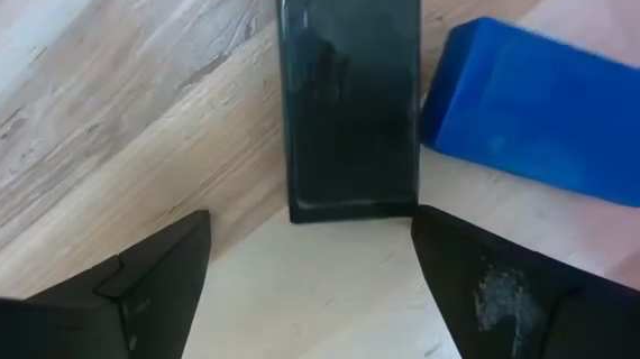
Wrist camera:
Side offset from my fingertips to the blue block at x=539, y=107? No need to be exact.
Estimate: 6 cm right.

